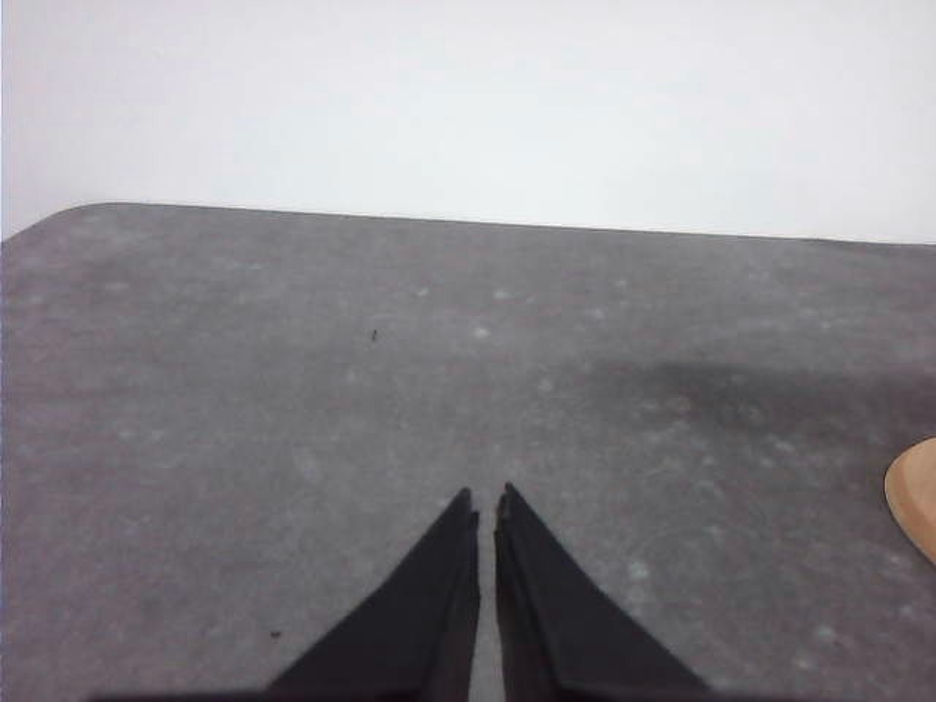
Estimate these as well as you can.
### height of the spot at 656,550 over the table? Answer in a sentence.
It's 0 millimeters up.

